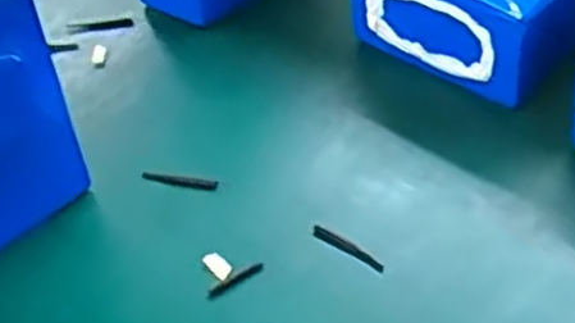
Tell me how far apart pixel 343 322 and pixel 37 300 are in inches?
6.77

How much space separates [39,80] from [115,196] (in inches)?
4.45

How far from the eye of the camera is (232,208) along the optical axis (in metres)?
0.584

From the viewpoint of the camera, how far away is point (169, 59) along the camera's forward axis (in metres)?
0.735

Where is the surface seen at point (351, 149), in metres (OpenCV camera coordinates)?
(0.042, -0.008, 0.600)

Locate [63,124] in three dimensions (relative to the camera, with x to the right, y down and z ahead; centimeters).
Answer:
(-12.9, -2.2, 55.2)

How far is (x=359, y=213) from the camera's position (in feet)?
1.827

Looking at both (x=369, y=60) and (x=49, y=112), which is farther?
(x=369, y=60)

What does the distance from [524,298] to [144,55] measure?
1.201ft

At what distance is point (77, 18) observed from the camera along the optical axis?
75.2cm

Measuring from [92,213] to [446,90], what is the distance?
243 millimetres

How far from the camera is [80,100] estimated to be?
0.668m

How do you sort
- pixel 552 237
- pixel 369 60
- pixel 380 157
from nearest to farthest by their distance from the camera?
pixel 552 237
pixel 380 157
pixel 369 60

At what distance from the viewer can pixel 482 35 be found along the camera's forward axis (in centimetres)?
57.9

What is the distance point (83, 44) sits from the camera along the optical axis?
71.7cm

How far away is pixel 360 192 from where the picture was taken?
57.0cm

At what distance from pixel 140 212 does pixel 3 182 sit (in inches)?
3.34

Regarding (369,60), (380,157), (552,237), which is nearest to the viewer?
(552,237)

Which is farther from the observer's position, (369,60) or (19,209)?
(369,60)

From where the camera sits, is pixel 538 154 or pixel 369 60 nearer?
pixel 538 154

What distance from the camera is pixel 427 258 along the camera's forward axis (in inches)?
20.50

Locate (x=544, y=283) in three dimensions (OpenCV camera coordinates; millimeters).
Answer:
(139, 66, 496)

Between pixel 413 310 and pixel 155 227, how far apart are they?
170 mm
